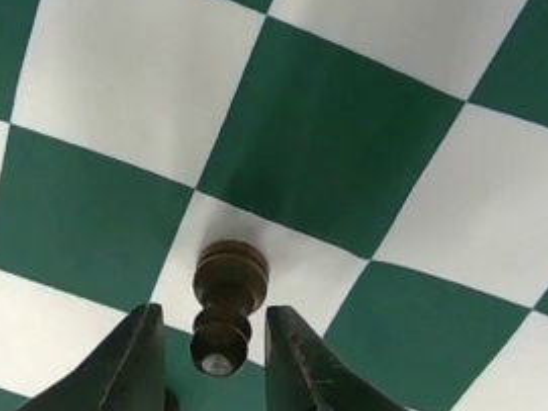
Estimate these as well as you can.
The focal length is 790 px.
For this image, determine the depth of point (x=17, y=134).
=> The estimated depth of point (x=17, y=134) from the camera is 14.9 cm.
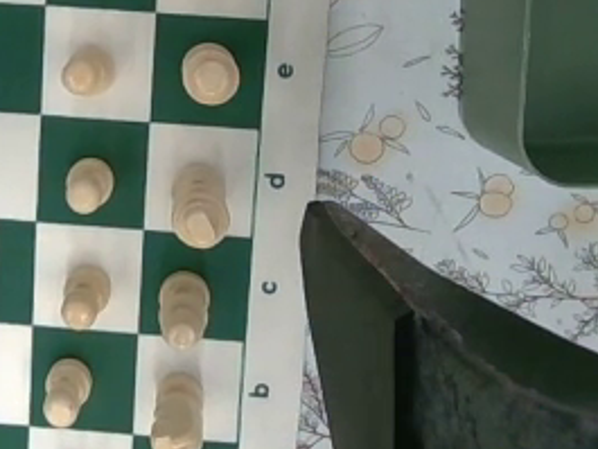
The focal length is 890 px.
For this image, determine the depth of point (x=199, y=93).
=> The estimated depth of point (x=199, y=93) from the camera is 24.7 cm.
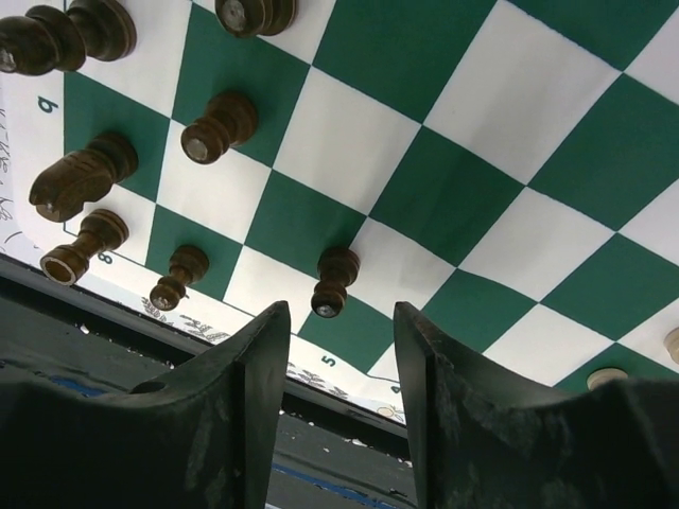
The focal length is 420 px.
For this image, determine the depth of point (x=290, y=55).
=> The estimated depth of point (x=290, y=55) from the camera is 12.0 cm.
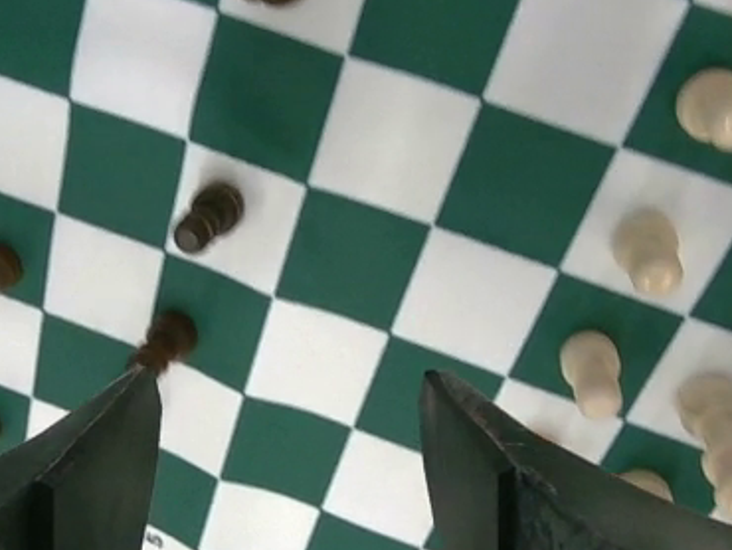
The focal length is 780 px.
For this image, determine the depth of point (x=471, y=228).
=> The estimated depth of point (x=471, y=228) from the camera is 22.0 cm.
